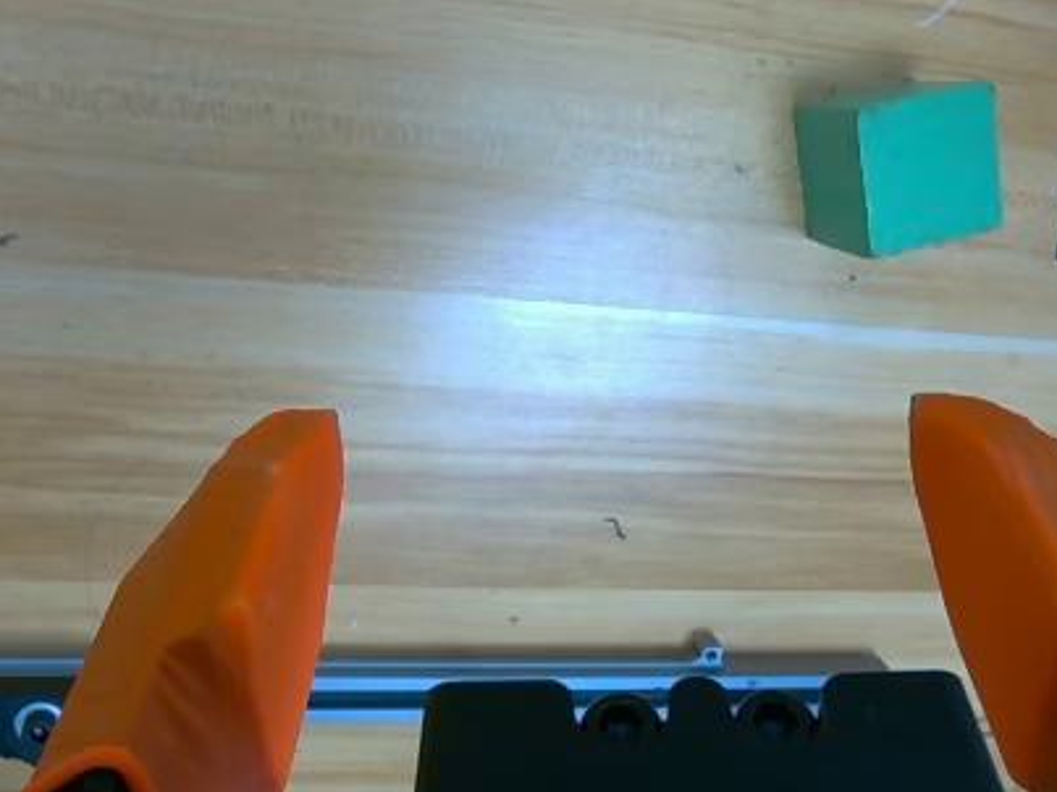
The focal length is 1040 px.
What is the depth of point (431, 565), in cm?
31.8
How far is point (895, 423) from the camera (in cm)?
33.8
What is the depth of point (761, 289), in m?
0.316
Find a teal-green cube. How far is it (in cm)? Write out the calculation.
Pixel: (900, 158)
Edges: (804, 180), (997, 159)
Size in pixels = √((997 - 804)² + (180 - 159)²) = 194 px
True size ≈ 5.2 cm
Depth = focal length × true size / size in pixels = 1040 × 5.2 / 194 = 27.9 cm
